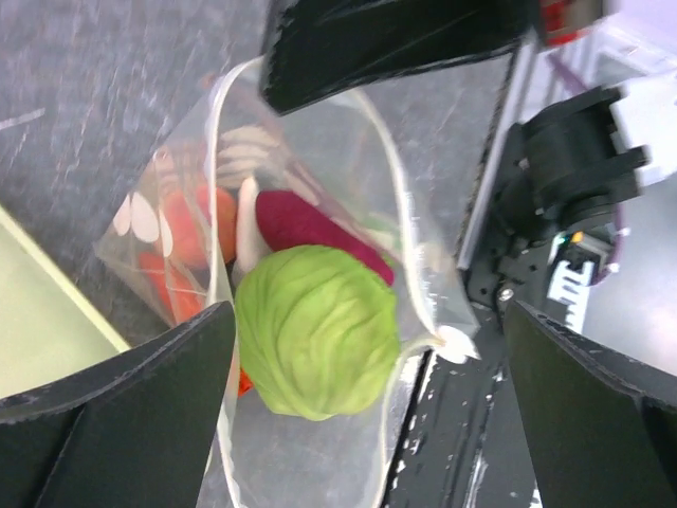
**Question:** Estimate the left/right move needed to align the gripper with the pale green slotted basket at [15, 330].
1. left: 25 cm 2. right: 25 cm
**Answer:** 1

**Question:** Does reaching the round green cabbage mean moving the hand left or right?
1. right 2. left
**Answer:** 2

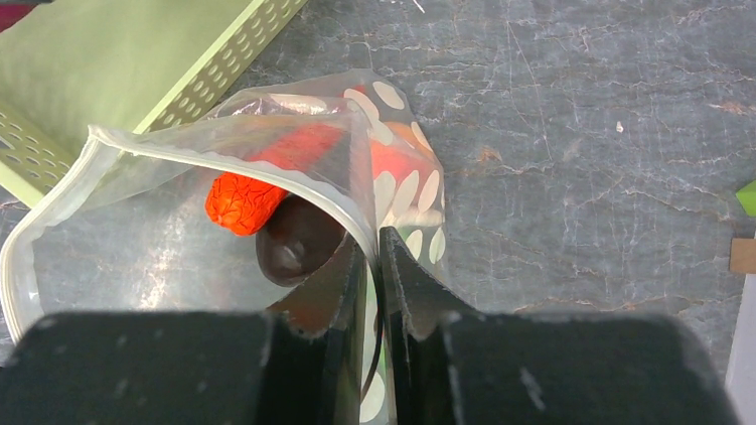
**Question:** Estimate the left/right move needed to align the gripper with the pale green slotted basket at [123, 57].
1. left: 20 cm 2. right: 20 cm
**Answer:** 1

